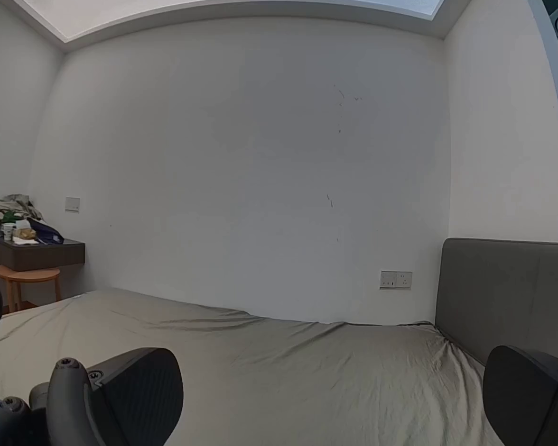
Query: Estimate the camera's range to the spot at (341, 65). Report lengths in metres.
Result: 1.40
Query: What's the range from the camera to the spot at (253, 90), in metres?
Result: 1.47
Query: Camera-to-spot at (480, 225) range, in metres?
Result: 0.97
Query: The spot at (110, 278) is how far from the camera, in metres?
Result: 1.58
